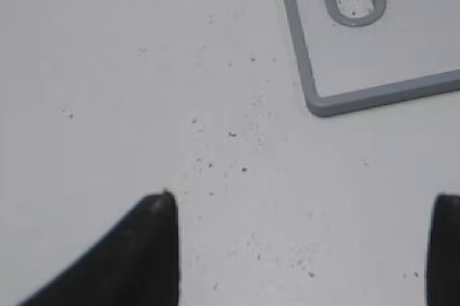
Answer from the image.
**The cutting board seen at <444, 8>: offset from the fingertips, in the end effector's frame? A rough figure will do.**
The gripper should go 10 centimetres to the right, 4 centimetres down and 32 centimetres forward.

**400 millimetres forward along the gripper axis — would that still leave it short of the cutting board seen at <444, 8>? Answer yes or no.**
No.

